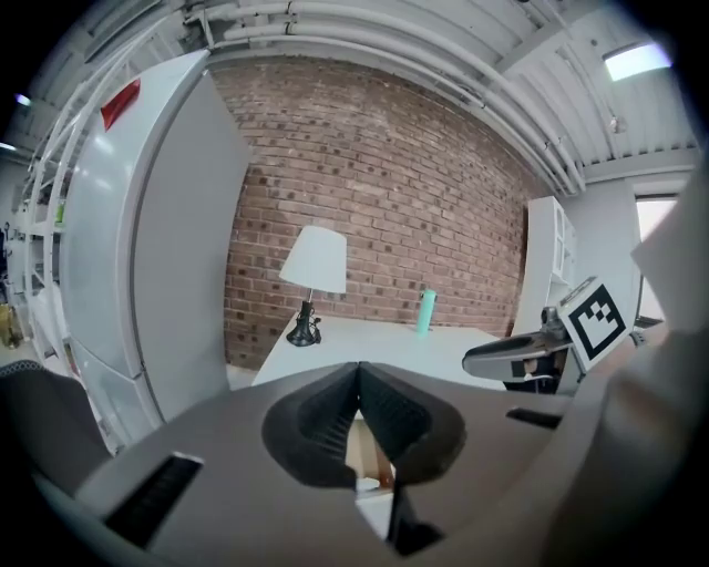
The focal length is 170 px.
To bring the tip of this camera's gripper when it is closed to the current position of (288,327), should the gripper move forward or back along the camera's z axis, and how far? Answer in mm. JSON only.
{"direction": "forward", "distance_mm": 520}

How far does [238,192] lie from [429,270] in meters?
1.114

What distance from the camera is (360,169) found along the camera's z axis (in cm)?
81.6

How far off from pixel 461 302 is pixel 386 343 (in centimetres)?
74.3

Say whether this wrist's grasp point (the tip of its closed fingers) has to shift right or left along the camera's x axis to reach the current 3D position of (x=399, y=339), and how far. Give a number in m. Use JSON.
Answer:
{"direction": "right", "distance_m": 0.186}

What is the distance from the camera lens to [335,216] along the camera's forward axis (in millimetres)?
823

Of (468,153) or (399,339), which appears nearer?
(399,339)

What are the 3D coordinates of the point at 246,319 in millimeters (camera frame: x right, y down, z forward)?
(-583, 192, 785)

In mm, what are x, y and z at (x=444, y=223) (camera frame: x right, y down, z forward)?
(561, -384, 957)

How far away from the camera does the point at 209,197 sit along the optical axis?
45.0 centimetres

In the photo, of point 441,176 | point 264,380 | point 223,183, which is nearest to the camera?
point 264,380

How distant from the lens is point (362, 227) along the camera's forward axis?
86.0cm

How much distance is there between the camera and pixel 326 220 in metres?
0.817

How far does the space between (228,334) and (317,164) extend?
104.4 cm

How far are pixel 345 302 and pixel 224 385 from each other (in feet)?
2.701

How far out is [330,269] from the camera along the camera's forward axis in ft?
1.543

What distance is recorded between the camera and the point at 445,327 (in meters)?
1.033

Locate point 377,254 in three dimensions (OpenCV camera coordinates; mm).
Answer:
(113, -159, 893)

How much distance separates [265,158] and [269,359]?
3.141ft

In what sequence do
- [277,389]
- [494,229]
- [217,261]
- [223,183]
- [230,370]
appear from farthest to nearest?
[494,229], [230,370], [217,261], [223,183], [277,389]

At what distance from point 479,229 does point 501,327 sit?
91.4 centimetres

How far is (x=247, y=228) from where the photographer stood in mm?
738

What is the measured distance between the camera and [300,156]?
743mm

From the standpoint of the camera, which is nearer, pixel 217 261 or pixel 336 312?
pixel 217 261

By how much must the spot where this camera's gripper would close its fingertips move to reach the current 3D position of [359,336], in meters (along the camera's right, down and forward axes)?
(0.005, 0.170, 0.576)

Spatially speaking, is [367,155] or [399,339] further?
[367,155]

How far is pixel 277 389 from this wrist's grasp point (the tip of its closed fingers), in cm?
6.4
